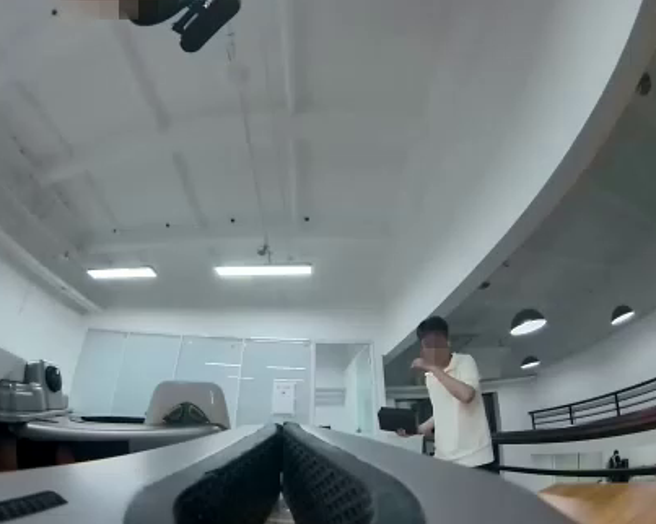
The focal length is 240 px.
What distance is the surface at <227, 225> from the camera at?
Somewhere near 369 centimetres.
The surface at <75, 192> to the surface at <414, 100>, how far?
Best guess: 492 centimetres.
How much farther from the viewer is the surface at <391, 209> than the surface at <471, 215>?
157 centimetres.
am i right that the surface at <217, 375> is further from camera than the surface at <414, 100>
yes
how far away is the surface at <75, 192> from the camera in this shot
Roughly 271 centimetres from the viewpoint.
What's the camera's distance to the surface at <65, 200>?
It's roughly 276 centimetres from the lens.
